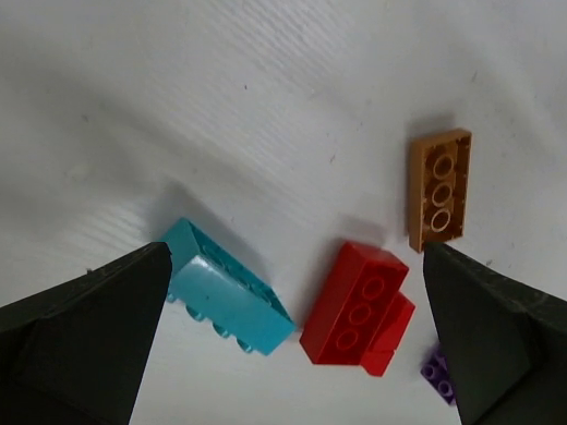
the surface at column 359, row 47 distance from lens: 7.2 in
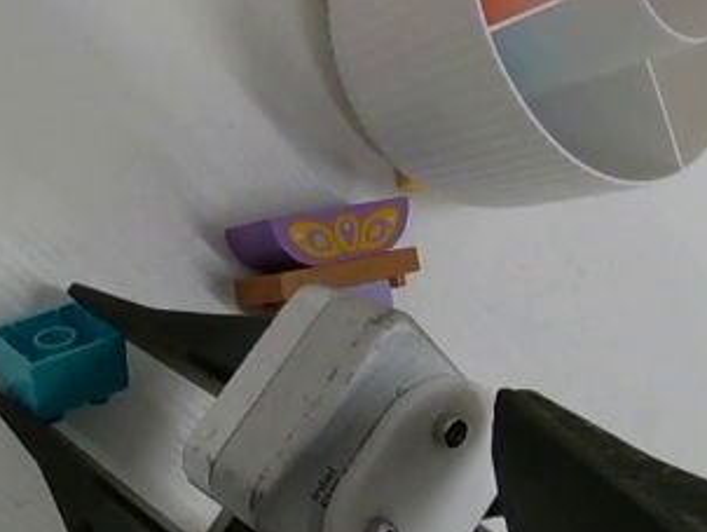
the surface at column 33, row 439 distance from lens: 10.0 in
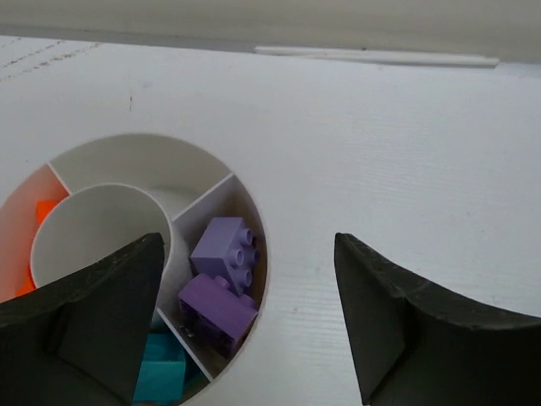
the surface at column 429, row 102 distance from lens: 13.6 in
